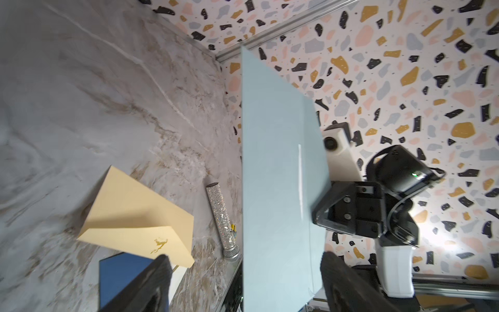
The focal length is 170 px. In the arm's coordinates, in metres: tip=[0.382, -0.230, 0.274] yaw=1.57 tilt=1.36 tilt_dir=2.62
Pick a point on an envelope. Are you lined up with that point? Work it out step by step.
Envelope: at (134, 222)
Where the gripper would land if lowered vertically: (23, 269)
Error right in the picture ≈ 0.099 m
Error up in the picture ≈ 0.066 m
Picture right, in the arm's axes = (cos(yaw), sin(yaw)) = (cos(1.57), sin(1.57)) = (0.001, 1.000)
Picture up, in the arm's axes = (-sin(yaw), cos(yaw)) = (-1.000, 0.001)
Move = error right * picture right + error up * picture up = 0.099 * (0.001, 1.000) + 0.066 * (-1.000, 0.001) = (-0.066, 0.099) m
New position = tip + move = (0.382, -0.230) + (-0.066, 0.099) = (0.316, -0.131) m
Length of the move = sqrt((-0.066)^2 + 0.099^2) = 0.119 m
Lined up (within 0.02 m)? 0.119 >= 0.02, so no
